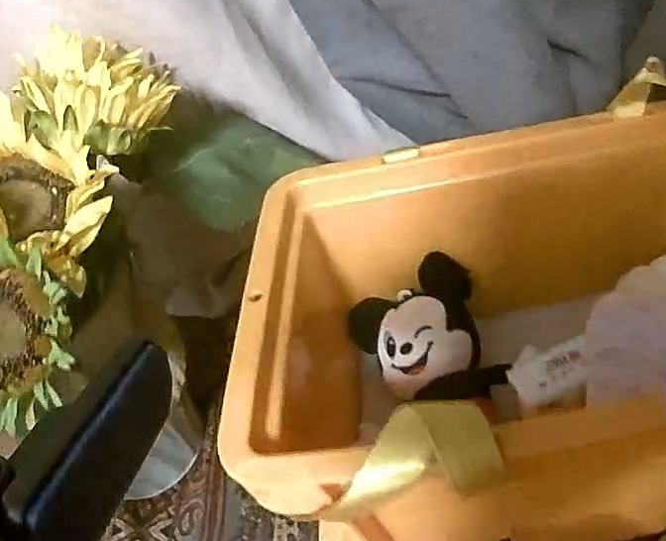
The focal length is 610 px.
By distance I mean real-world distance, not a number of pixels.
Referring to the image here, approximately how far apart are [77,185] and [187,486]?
22.2 centimetres

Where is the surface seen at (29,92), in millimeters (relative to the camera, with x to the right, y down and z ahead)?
(-149, -78, 260)

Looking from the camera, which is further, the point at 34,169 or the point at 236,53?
the point at 236,53

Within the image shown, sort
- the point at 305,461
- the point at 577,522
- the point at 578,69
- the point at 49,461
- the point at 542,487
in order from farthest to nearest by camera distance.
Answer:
1. the point at 578,69
2. the point at 577,522
3. the point at 542,487
4. the point at 305,461
5. the point at 49,461

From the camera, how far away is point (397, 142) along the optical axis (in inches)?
17.40

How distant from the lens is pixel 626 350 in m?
0.253

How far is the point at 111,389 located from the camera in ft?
0.312

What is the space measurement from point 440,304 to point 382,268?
46mm

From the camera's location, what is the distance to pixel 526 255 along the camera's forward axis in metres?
0.360

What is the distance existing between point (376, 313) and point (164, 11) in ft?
0.715

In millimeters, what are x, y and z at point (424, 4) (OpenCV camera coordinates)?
(46, -138, 295)

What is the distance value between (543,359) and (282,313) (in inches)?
4.98

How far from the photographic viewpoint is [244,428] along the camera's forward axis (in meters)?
0.234

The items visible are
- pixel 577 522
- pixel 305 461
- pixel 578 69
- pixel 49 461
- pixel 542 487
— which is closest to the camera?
pixel 49 461

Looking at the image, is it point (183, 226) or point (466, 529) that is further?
point (183, 226)

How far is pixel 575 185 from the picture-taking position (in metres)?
0.323

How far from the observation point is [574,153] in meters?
0.311

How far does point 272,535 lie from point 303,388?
0.397 ft

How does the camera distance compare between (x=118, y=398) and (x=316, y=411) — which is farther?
(x=316, y=411)

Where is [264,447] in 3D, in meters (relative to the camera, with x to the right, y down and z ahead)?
(-0.028, 0.071, 0.236)

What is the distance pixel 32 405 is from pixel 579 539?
0.848 feet

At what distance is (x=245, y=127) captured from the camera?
351mm

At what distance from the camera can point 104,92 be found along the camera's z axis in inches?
10.18
